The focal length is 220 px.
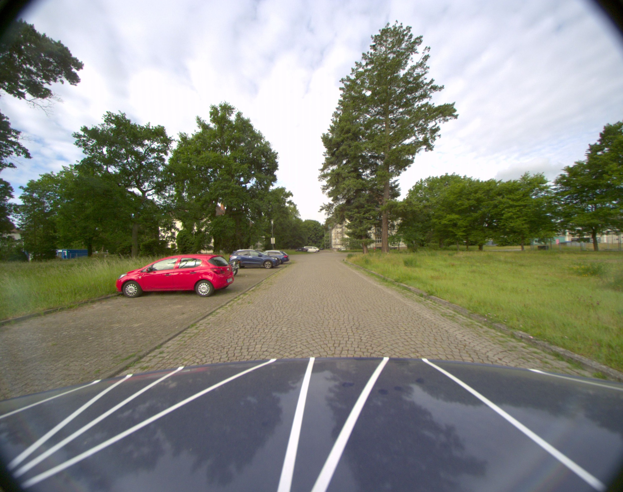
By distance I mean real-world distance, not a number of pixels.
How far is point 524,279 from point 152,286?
47.2 ft

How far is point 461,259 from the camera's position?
57.9 feet

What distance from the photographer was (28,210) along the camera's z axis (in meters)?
32.7

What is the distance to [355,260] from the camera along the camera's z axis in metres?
21.7

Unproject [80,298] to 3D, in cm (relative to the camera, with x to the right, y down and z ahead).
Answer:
(-741, 158, 697)

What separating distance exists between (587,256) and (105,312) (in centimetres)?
3084

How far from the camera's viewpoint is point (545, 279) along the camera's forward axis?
8.88 m

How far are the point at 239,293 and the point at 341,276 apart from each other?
19.1 ft

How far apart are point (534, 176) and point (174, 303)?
4011 centimetres

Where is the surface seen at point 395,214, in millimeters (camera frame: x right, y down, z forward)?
(9798, -3965, 25874)

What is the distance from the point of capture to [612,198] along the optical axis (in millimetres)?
18243

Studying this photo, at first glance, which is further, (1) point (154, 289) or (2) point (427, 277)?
(2) point (427, 277)

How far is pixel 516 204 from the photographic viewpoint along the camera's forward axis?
2664cm

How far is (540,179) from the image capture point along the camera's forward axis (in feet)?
87.2

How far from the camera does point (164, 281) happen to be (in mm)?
7477

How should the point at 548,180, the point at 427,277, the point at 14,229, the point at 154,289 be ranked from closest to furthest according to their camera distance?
the point at 154,289 → the point at 427,277 → the point at 548,180 → the point at 14,229

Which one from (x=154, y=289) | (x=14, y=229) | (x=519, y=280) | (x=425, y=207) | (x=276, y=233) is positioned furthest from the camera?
(x=276, y=233)

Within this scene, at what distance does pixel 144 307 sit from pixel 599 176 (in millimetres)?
36443

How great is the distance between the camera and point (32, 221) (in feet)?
112

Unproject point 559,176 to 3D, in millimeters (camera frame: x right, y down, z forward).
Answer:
(24363, -7083, 21590)

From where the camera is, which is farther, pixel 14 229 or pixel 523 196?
pixel 14 229

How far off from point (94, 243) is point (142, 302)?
46.6 metres

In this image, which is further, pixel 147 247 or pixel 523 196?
pixel 147 247
